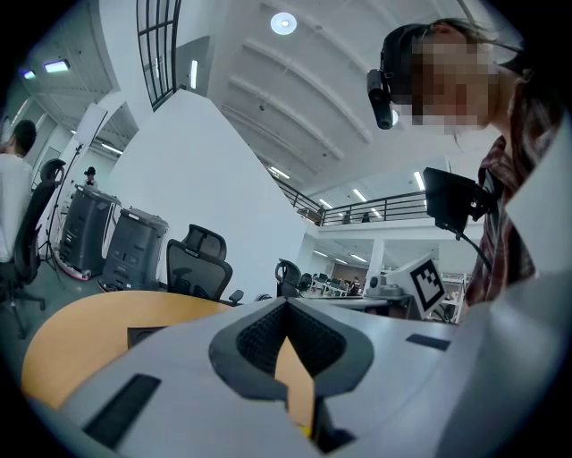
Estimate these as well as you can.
- camera depth of the surface at x=225, y=209 (meters): 2.3
- the surface at x=222, y=122 depth value (meters): 2.2
- estimated depth of the surface at x=198, y=224 (meters): 2.1
- further back: the surface at x=207, y=195 or the surface at x=314, y=292: surface at x=314, y=292
- range to the surface at x=198, y=115 (meters): 2.0
- d(the surface at x=314, y=292, the surface at x=207, y=195) (meters): 7.0
